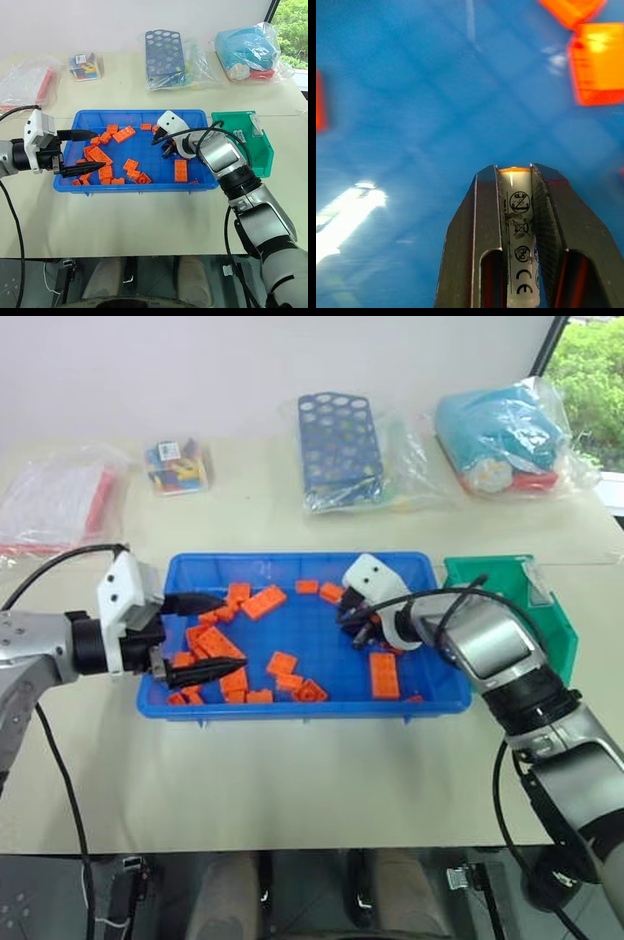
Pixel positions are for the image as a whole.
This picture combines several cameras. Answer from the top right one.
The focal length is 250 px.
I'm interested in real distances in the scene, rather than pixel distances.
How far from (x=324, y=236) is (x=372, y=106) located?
62mm

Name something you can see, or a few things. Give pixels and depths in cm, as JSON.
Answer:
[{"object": "slim silver battery", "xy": [517, 244], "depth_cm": 8.7}]

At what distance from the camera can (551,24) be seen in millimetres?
139

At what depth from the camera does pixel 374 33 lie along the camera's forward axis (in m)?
0.137

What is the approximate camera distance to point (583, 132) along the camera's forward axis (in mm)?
122

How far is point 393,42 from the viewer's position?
0.447 ft

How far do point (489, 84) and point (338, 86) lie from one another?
75mm

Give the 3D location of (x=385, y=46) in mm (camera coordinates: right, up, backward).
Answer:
(-45, 57, -135)

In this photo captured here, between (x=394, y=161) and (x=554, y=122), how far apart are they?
0.079 metres

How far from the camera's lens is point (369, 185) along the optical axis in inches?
4.46

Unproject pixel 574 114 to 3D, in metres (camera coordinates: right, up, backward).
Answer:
(0.052, 0.020, -0.124)

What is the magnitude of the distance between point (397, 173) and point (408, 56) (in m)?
0.063

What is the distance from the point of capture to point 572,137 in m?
0.121

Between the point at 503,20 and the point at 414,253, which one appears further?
the point at 503,20

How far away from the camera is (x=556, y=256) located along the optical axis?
0.061 meters

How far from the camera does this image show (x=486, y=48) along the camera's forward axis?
13.5 cm
